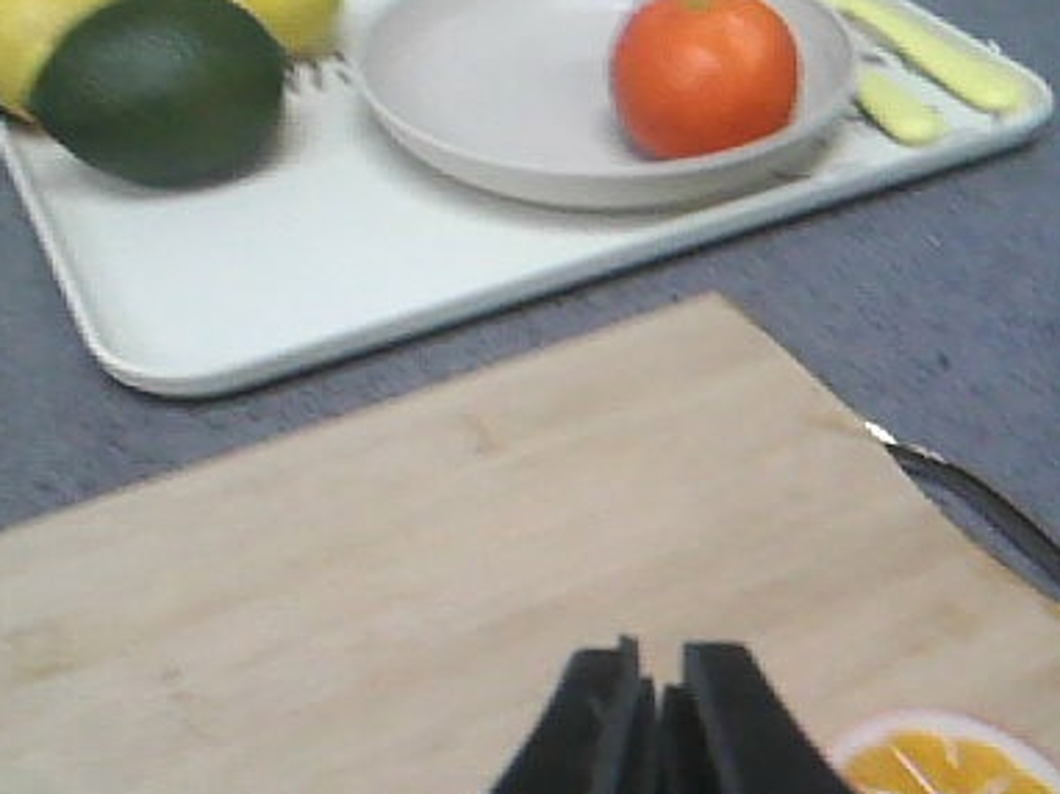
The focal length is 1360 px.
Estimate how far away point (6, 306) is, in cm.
44.8
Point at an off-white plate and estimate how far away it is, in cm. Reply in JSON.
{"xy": [484, 76], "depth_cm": 58.2}
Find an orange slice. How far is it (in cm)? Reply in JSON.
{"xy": [961, 787], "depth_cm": 28.6}
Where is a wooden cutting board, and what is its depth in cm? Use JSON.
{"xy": [109, 759], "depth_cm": 29.4}
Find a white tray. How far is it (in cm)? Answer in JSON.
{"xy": [342, 251], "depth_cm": 47.4}
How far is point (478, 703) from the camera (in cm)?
30.7
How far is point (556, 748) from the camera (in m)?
0.101
